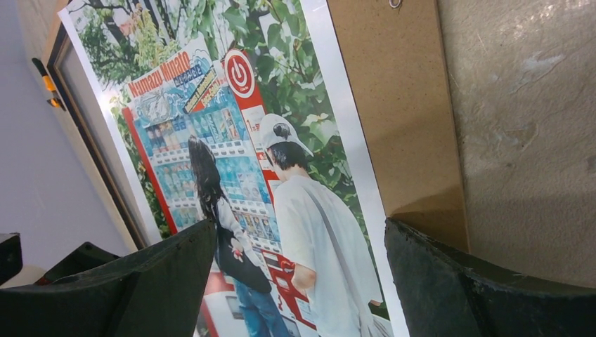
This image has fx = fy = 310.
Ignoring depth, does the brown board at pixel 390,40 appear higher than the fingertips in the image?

yes

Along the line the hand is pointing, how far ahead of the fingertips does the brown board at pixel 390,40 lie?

29 millimetres

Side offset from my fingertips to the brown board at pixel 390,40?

34 millimetres right

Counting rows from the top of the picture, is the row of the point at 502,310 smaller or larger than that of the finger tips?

larger

